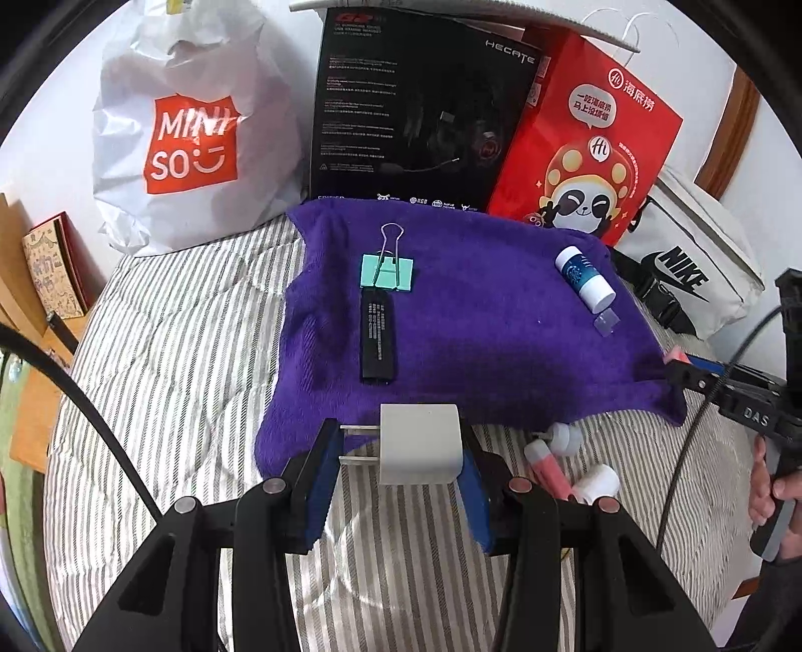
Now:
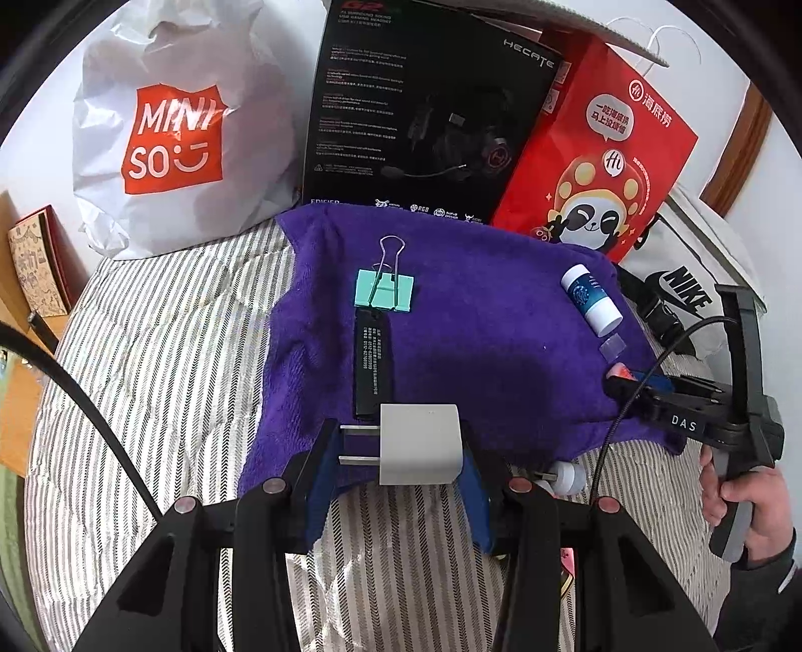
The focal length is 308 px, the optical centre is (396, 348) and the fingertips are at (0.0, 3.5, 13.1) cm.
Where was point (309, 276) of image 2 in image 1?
[319, 259]
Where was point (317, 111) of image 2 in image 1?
[320, 116]
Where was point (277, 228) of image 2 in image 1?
[288, 223]
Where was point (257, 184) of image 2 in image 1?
[268, 184]
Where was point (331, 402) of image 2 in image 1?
[340, 367]
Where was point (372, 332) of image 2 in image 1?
[376, 307]
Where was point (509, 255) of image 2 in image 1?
[504, 239]
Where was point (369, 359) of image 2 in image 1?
[374, 330]
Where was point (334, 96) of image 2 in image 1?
[334, 101]
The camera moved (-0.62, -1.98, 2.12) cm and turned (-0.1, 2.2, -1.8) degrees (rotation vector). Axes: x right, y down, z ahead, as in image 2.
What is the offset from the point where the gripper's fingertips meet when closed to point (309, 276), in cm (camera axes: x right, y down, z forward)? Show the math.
Match in image 1: (319, 259)
Lens distortion: too large to triangulate
Depth by eye ~ 18.9 cm
Right of the camera ~ -5.6 cm
Down from the camera ~ -4.6 cm
From the fingertips = (right, down, depth) - fingertips = (-5.6, -4.6, 18.9) - (0.0, 3.5, 13.1) = (-5.6, -8.1, 5.8) cm
Would the fingertips close on that exact spot? no
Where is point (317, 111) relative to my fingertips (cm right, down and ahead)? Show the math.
Match in image 1: (320, 116)
Lens distortion: too large to triangulate
Depth by eye ~ 19.8 cm
Right of the camera ~ -6.7 cm
Down from the camera ~ -20.1 cm
From the fingertips = (right, down, depth) - fingertips = (-6.7, -20.1, 19.8) - (0.0, 3.5, 13.1) = (-6.7, -23.6, 6.7) cm
Would the fingertips close on that exact spot? no
